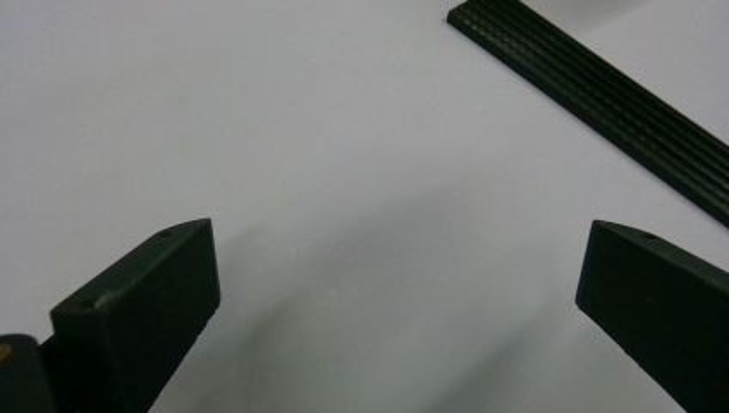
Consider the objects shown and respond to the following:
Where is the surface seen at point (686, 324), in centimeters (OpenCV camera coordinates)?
(5.5, 2.0, 6.3)

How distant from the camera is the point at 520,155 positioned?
144 millimetres

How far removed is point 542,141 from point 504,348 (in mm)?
83

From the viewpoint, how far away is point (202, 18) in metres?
0.17

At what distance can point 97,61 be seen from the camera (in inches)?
6.25

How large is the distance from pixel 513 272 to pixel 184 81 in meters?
0.15

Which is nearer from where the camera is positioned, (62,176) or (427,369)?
(427,369)

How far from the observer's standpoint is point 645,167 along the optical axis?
0.14 meters

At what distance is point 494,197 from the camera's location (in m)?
0.14

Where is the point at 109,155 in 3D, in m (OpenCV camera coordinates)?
(-0.094, -0.019, 0.136)

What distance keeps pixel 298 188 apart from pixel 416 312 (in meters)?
0.06

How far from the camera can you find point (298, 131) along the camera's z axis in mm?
145

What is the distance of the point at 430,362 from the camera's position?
0.352 ft

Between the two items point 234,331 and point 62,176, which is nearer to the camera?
point 234,331

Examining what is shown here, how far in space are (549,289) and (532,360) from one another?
2.3cm

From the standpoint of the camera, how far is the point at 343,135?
0.14m

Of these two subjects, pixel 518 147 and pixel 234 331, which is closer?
pixel 234 331
